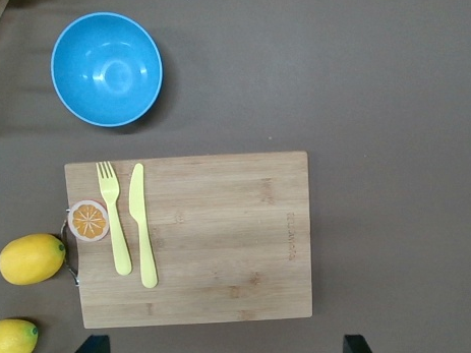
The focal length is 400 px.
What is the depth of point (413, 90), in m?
0.538
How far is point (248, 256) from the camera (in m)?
0.554
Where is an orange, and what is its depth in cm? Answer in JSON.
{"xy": [87, 216], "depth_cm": 53.9}
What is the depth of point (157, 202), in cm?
54.1
